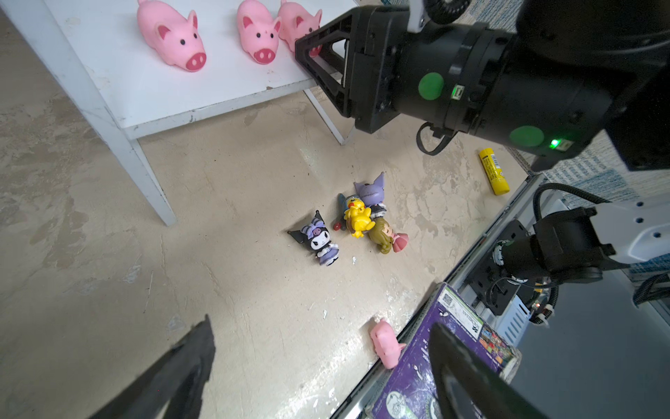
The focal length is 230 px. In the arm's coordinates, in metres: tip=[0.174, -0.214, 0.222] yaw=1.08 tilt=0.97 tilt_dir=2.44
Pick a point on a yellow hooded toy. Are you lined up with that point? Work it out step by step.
Yellow hooded toy: pixel (358, 217)
Going straight down, the gripper lands at: (266, 333)
Error right in the image: about 0.105 m
Error up in the image: about 0.129 m
Image right, in the arm's axes = (cos(yaw), sin(yaw)) = (cos(1.08), sin(1.08)) = (0.471, 0.882)
Image up, in the arm's axes = (-sin(yaw), cos(yaw)) = (-0.882, 0.471)
Move = error right * image right + error up * image up = 0.105 * (0.471, 0.882) + 0.129 * (-0.882, 0.471) = (-0.064, 0.153) m
Target = tip + move = (0.174, -0.214) + (-0.064, 0.153) = (0.110, -0.061) m
Length of the move = sqrt((-0.064)^2 + 0.153^2) = 0.166 m
Lined up (within 0.02 m)? 0.166 >= 0.02, so no
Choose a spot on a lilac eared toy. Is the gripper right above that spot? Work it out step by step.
Lilac eared toy: pixel (370, 189)
Going straight down, the gripper lands at: (266, 333)
Error right in the image: about 0.134 m
Error up in the image: about 0.180 m
Image right, in the arm's axes = (cos(yaw), sin(yaw)) = (cos(1.08), sin(1.08)) = (0.471, 0.882)
Image up, in the arm's axes = (-sin(yaw), cos(yaw)) = (-0.882, 0.471)
Move = error right * image right + error up * image up = 0.134 * (0.471, 0.882) + 0.180 * (-0.882, 0.471) = (-0.096, 0.203) m
Target = tip + move = (0.174, -0.214) + (-0.096, 0.203) = (0.078, -0.011) m
Length of the move = sqrt((-0.096)^2 + 0.203^2) = 0.225 m
Lined up (within 0.02 m)? 0.225 >= 0.02, so no
